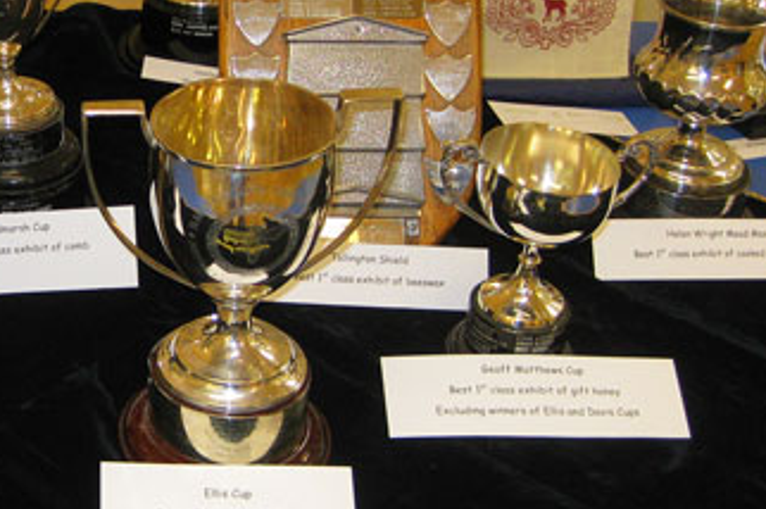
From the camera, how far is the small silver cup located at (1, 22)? Approximately 1199 mm
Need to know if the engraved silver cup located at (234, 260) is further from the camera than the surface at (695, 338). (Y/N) N
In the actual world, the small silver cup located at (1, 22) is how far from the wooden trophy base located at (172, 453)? Approximately 314 mm
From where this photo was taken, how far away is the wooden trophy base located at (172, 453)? Approximately 1037 mm
